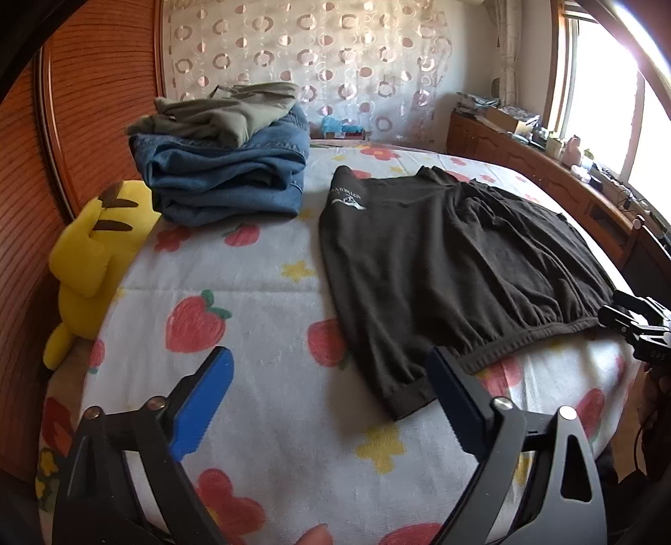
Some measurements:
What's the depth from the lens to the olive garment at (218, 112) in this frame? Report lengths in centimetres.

17.2

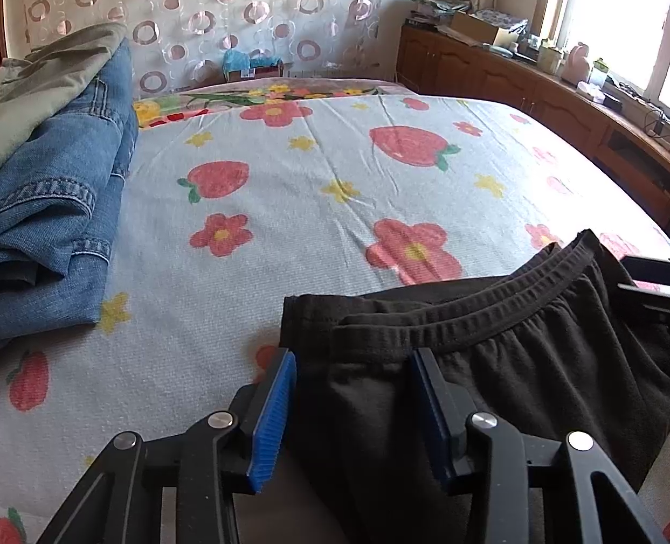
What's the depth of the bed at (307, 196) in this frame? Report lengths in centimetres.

20.2

